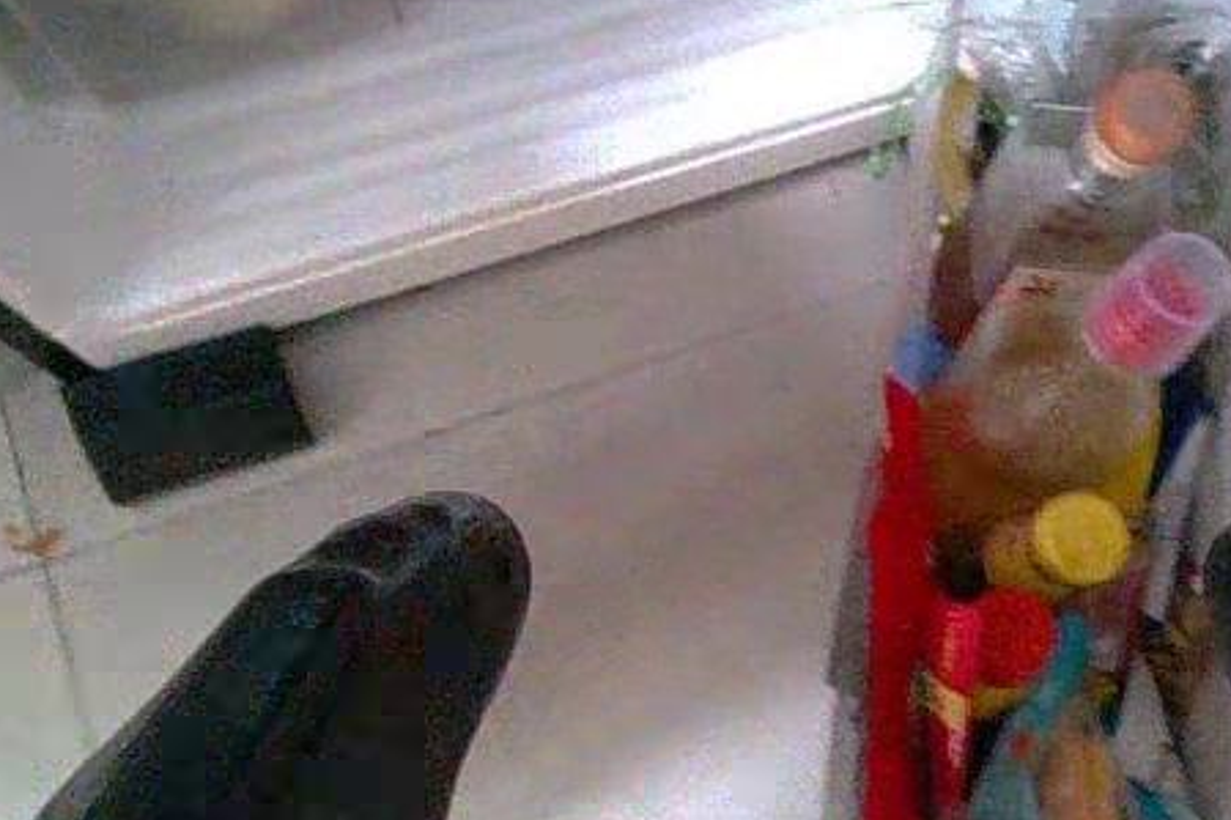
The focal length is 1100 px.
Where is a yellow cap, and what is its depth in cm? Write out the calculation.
Position in the image: (1078, 533)
Opposite edges: (1032, 538), (1130, 538)
Size in pixels = 1130 − 1032 = 98 px
True size ≈ 3.0 cm
Distance from the camera = focal length × true size ÷ size in pixels = 1100 × 3.0 ÷ 98 = 33.7 cm
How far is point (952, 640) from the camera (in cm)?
34.8
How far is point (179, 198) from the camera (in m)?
0.568
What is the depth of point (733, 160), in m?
0.641
